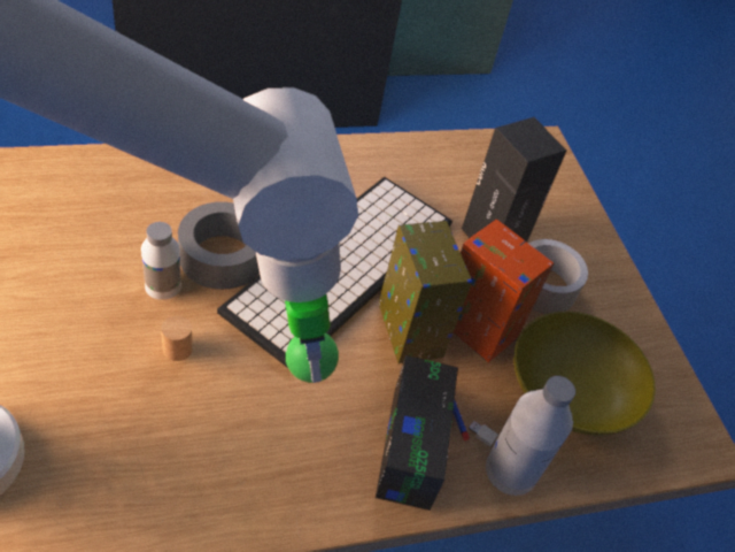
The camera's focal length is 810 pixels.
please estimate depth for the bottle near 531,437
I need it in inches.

It's about 33.6 inches away.

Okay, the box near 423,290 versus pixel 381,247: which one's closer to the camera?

The box near 423,290.

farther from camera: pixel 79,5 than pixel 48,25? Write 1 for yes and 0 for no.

1

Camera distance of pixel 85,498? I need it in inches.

34.3 inches.

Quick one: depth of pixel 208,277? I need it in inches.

Approximately 41.8 inches.

